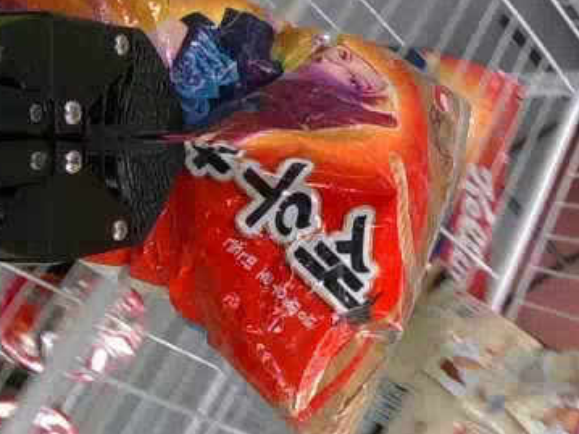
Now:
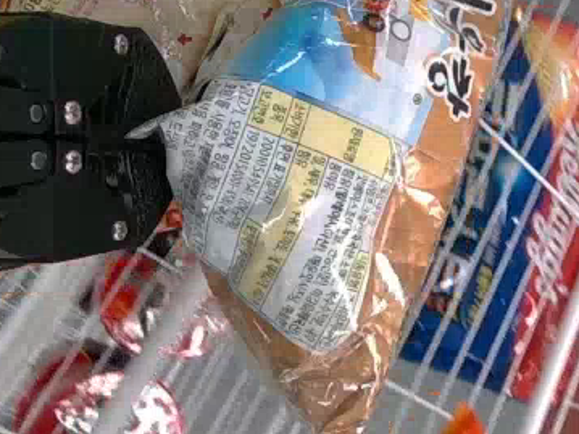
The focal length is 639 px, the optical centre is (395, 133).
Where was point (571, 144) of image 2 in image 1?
[474, 187]
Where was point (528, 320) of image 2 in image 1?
hidden
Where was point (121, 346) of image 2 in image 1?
[20, 365]
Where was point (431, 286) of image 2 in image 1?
hidden
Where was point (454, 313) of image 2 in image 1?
hidden
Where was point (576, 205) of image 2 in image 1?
[477, 248]
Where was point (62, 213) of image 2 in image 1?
on the gripper
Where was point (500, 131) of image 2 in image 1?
hidden
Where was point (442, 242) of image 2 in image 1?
hidden
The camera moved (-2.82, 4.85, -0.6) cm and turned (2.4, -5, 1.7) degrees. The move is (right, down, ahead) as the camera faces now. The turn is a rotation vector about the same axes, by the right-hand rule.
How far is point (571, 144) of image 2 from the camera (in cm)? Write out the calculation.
Match in image 1: (474, 187)
Lens distortion: small
Without the rotation = (474, 187) rotated by (-2.4, 5, -1.7) degrees = (534, 212)
Disparity in y = 212 - 144 = 68 px
Pixels from centre = 212 - 133 = 79 px
Depth = (focal length * move down - pixels from centre * move ahead) / disparity = (639 * 4.85 - 79 * (-0.6)) / 68 = (3099.15 - (-47.4)) / 68 = 3146.55 / 68 = 46.3 cm
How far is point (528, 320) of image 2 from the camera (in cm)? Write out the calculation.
Match in image 1: hidden, so can't triangulate
Depth by eye ≈ 43.7 cm
